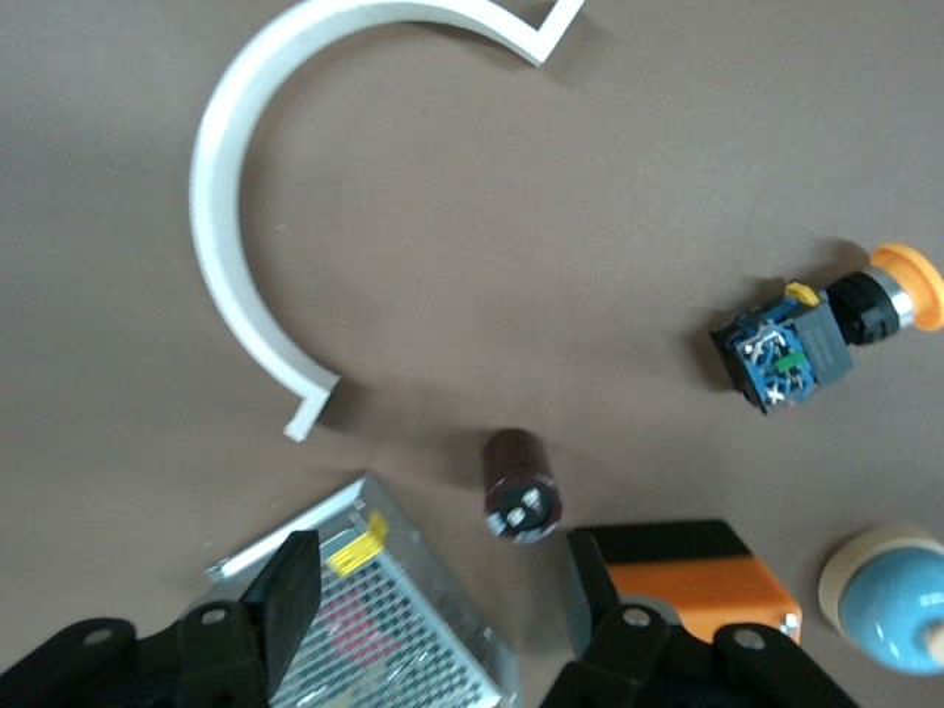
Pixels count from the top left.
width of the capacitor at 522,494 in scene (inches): 1.0
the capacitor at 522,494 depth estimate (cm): 20.7
